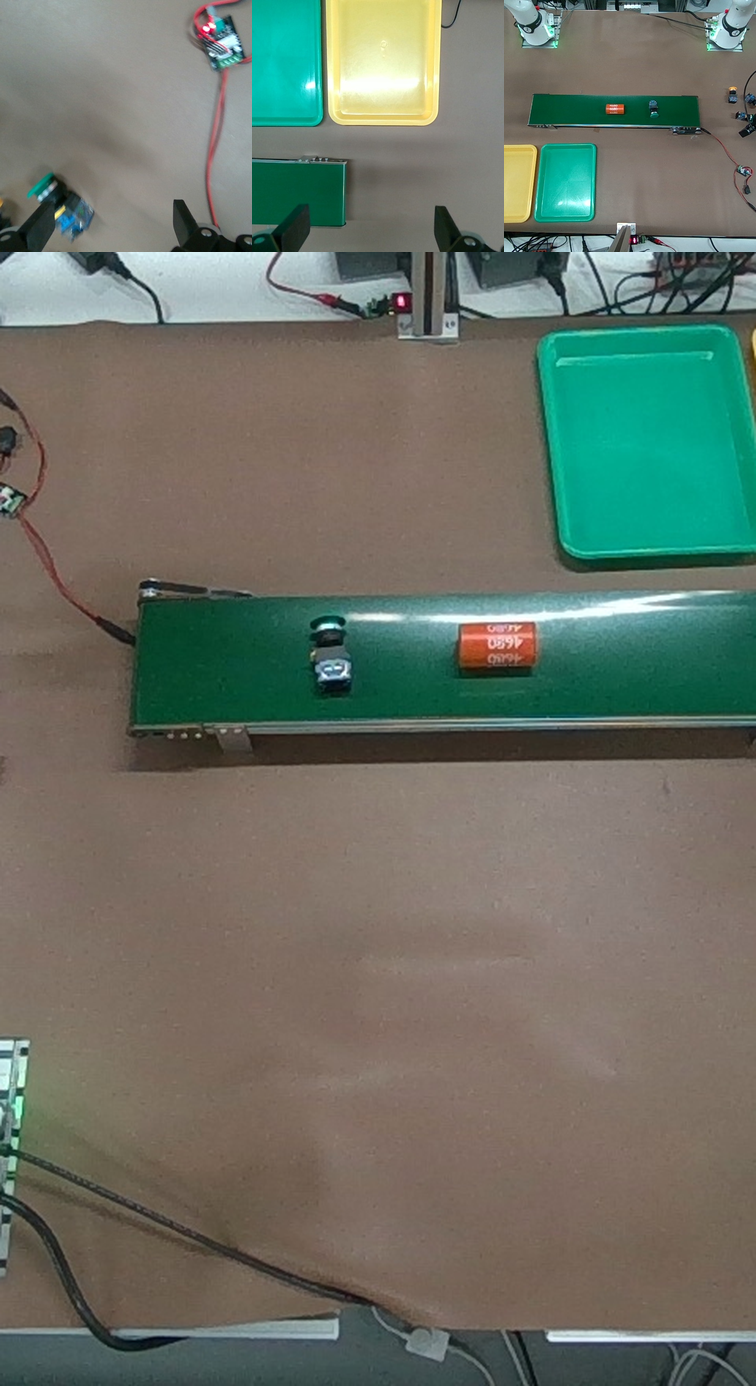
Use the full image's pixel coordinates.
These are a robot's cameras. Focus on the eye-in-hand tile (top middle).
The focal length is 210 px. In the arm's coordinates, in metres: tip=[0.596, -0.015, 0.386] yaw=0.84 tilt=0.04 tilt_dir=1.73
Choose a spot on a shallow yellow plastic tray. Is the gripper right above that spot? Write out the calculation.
Shallow yellow plastic tray: pixel (382, 60)
Spot straight below the gripper: (378, 144)
Offset right in the image: about 0.014 m
Offset up in the image: about 0.207 m
Image right, in the arm's axes = (cos(yaw), sin(yaw)) = (cos(0.84), sin(0.84)) = (0.667, 0.745)
Image up, in the arm's axes = (-sin(yaw), cos(yaw)) = (-0.745, 0.667)
Move = offset right * image right + offset up * image up = 0.014 * (0.667, 0.745) + 0.207 * (-0.745, 0.667) = (-0.145, 0.148) m
Target = tip + move = (0.596, -0.015) + (-0.145, 0.148) = (0.451, 0.133) m
Distance to move = sqrt((-0.145)^2 + 0.148^2) = 0.207 m
Lined up (within 0.02 m)? 0.207 >= 0.02, so no
